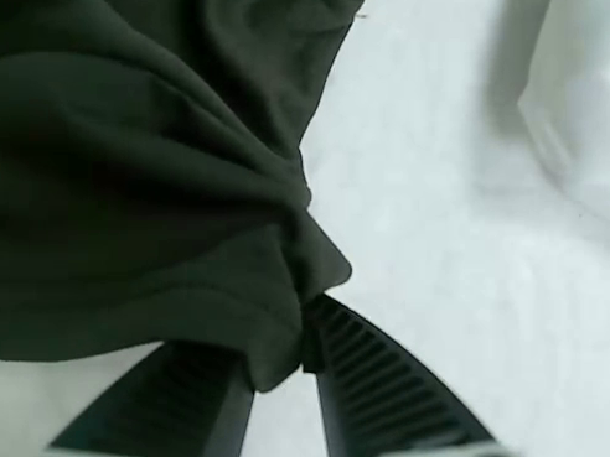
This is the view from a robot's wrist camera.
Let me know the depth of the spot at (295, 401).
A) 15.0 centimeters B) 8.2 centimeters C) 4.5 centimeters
A) 15.0 centimeters
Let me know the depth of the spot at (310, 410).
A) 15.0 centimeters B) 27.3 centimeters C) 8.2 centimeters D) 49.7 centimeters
A) 15.0 centimeters
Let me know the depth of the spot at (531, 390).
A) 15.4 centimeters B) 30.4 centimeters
A) 15.4 centimeters
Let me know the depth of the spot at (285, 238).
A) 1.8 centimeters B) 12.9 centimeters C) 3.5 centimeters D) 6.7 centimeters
B) 12.9 centimeters
